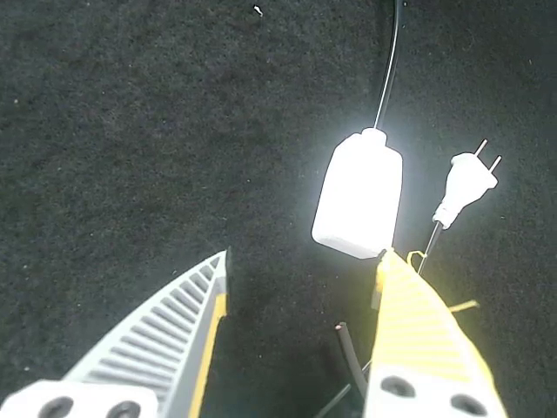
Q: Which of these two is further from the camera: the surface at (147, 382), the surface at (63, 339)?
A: the surface at (63, 339)
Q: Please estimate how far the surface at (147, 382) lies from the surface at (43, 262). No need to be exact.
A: 8 centimetres
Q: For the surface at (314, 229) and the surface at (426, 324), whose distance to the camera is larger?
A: the surface at (314, 229)
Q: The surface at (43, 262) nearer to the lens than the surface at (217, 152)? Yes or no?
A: yes
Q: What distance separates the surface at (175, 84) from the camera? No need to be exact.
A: 17 centimetres
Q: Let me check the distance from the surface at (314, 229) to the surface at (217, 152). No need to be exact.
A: 5 centimetres
